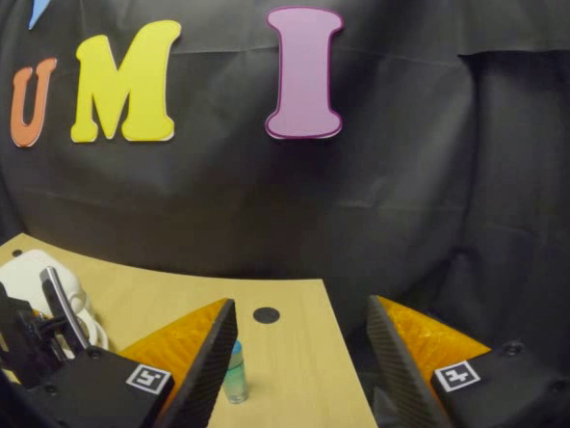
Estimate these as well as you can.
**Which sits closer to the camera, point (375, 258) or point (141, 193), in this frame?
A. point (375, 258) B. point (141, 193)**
B.

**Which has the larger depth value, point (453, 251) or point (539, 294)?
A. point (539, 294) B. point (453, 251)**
B.

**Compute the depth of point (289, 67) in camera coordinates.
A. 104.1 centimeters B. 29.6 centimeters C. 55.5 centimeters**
C.

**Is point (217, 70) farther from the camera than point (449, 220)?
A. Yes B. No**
B.

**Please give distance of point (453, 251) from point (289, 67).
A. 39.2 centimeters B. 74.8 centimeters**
B.

